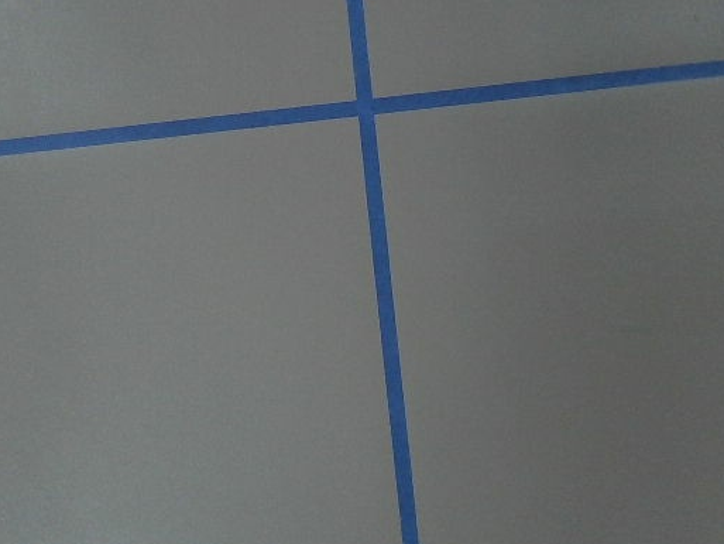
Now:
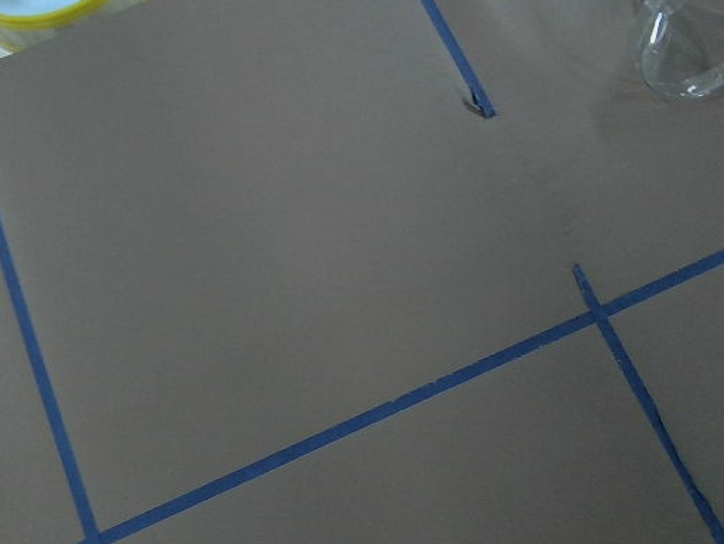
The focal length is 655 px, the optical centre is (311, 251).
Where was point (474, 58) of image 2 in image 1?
out of view
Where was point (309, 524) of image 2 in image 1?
[610, 160]
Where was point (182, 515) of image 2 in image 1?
[470, 108]
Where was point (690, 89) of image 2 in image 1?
out of view
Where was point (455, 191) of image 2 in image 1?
out of view
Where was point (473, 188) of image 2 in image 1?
out of view
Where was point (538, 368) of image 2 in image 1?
out of view
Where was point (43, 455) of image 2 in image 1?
out of view
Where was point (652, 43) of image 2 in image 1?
out of view
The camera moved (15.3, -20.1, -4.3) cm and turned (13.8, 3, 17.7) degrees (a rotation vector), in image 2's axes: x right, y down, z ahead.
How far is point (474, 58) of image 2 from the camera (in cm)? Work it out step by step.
Match in image 1: out of view, so can't triangulate
Depth by eye ≈ 54.7 cm
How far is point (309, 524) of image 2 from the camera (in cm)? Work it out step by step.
Match in image 1: (610, 160)
Lens distortion: small
With the camera's turn undone = (610, 160) rotated by (-13.8, -3, -17.7) degrees = (548, 238)
Parallax in y = 238 − 524 = -286 px
Pixels from centre = 238 − 251 = -13 px
Depth = (focal length × move down − pixels from centre × move ahead) ÷ parallax = (655 × (-20.1) − (-13) × (-4.3)) ÷ (-286) = (-13165.5 − 55.9) ÷ (-286) = -13221.4 ÷ (-286) = 46.2 cm
